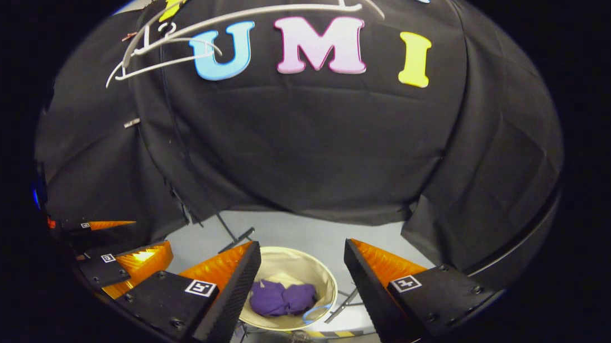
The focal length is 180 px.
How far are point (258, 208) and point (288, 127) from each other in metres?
0.710

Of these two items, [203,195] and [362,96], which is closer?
[362,96]

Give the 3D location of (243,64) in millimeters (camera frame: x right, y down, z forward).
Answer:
(-241, -473, 553)

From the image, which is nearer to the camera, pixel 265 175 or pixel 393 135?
pixel 393 135

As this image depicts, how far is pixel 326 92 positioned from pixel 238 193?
2.818 ft

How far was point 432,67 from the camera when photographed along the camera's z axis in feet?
1.582

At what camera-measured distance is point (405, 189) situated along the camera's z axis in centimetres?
95.7

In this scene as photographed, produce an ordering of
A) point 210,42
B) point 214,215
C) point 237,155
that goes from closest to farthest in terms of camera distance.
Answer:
point 210,42 → point 237,155 → point 214,215

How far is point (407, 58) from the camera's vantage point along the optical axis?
0.481 meters

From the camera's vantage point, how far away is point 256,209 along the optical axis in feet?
3.895

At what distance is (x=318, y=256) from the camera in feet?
3.090

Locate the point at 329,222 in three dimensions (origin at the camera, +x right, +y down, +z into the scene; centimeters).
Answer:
(15.9, 38.4, 114.1)

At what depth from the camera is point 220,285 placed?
75 mm

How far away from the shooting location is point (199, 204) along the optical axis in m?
1.090

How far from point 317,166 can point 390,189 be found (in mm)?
474

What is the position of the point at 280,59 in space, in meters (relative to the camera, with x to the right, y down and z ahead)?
(-0.091, -0.473, 0.539)

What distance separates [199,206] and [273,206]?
1.780 ft

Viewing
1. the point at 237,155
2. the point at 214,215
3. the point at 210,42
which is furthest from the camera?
the point at 214,215

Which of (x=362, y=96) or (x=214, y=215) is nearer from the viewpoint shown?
(x=362, y=96)

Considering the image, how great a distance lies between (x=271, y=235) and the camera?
106.0cm

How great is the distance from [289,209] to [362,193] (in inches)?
18.69

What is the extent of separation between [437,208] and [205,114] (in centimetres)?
138.8

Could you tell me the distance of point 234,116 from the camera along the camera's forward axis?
71.8cm
